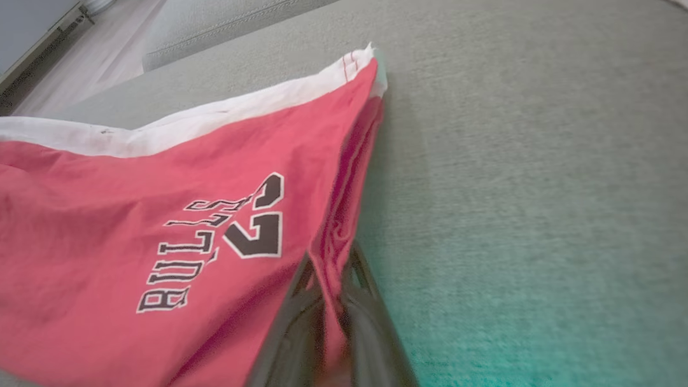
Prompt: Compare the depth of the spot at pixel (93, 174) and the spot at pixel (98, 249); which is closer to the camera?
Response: The spot at pixel (98, 249).

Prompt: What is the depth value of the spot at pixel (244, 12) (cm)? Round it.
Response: About 47 centimeters.

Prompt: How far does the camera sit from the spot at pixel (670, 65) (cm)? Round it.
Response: About 13 centimeters.

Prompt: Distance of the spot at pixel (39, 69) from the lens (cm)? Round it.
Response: About 217 centimeters.

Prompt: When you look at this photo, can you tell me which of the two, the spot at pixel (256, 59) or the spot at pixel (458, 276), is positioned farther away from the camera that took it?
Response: The spot at pixel (256, 59).

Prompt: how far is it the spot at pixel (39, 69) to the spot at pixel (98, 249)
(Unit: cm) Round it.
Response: About 307 centimeters.

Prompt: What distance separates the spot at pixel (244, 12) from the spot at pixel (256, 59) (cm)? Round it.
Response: About 28 centimeters.

